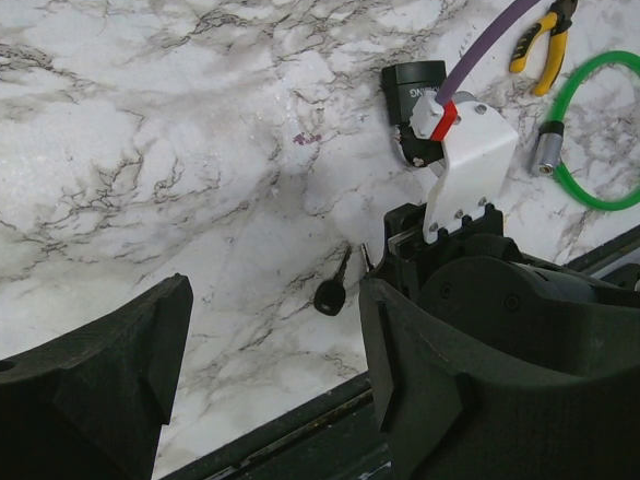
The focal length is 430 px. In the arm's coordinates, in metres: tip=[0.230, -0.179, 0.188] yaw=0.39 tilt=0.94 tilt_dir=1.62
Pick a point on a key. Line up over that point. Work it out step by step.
Key: pixel (330, 296)
Where the gripper would land: (182, 258)
Gap right in the picture ≈ 0.119 m
Gap up in the picture ≈ -0.034 m
Picture right, in the arm's axes = (cos(yaw), sin(yaw)) = (cos(0.39), sin(0.39)) = (0.925, 0.380)
Picture up, in the arm's axes = (-sin(yaw), cos(yaw)) = (-0.380, 0.925)
Move = gap right * picture right + gap up * picture up = 0.119 * (0.925, 0.380) + (-0.034) * (-0.380, 0.925) = (0.123, 0.014) m
Target = tip + move = (0.230, -0.179) + (0.123, 0.014) = (0.353, -0.165) m
Distance to move = sqrt(0.123^2 + 0.014^2) = 0.124 m
Already lined up (within 0.02 m)? 0.124 >= 0.02, so no
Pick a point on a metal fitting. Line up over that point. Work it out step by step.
Metal fitting: pixel (546, 160)
Where the gripper would land: (182, 258)
Gap right in the picture ≈ 0.358 m
Gap up in the picture ≈ 0.093 m
Picture right, in the arm's axes = (cos(yaw), sin(yaw)) = (cos(0.39), sin(0.39)) = (0.925, 0.380)
Picture up, in the arm's axes = (-sin(yaw), cos(yaw)) = (-0.380, 0.925)
Move = gap right * picture right + gap up * picture up = 0.358 * (0.925, 0.380) + 0.093 * (-0.380, 0.925) = (0.296, 0.222) m
Target = tip + move = (0.230, -0.179) + (0.296, 0.222) = (0.526, 0.043) m
Distance to move = sqrt(0.296^2 + 0.222^2) = 0.370 m
Already lined up (within 0.02 m)? 0.370 >= 0.02, so no
